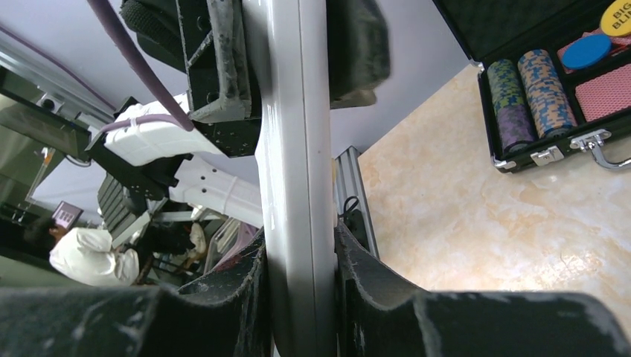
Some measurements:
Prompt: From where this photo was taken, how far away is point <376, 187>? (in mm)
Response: 649 mm

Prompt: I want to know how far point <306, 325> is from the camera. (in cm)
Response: 9.5 cm

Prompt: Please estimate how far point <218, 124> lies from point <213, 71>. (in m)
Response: 0.139 m

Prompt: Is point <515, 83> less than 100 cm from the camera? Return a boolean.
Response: true

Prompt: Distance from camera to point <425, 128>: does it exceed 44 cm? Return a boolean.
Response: true

